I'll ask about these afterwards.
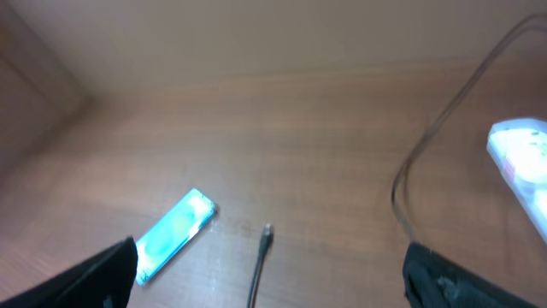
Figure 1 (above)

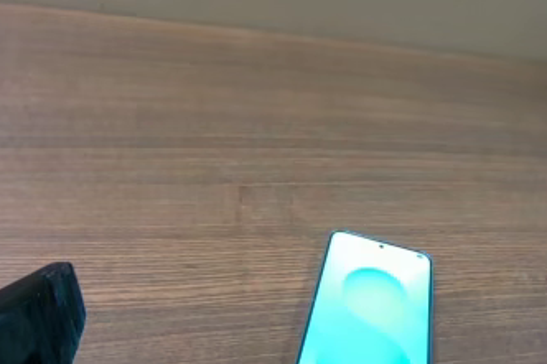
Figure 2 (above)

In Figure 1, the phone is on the left.
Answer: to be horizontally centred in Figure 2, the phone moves left.
